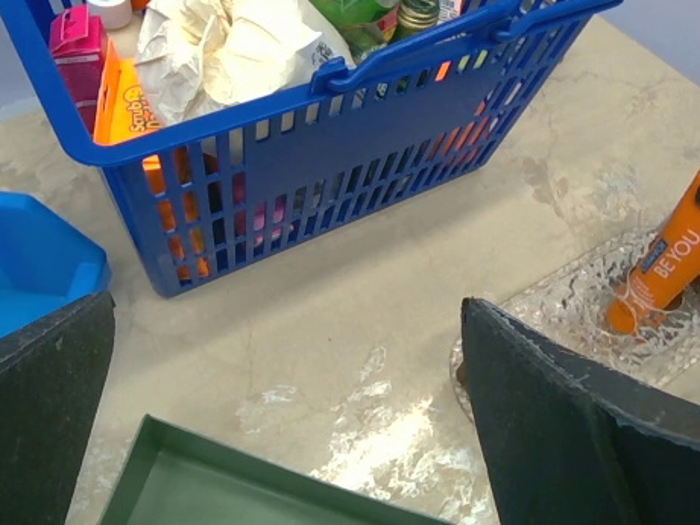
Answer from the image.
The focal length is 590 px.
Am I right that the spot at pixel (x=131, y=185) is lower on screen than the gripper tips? No.
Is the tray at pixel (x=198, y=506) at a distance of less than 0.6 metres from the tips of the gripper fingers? Yes.
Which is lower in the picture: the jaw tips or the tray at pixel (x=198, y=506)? The tray at pixel (x=198, y=506).
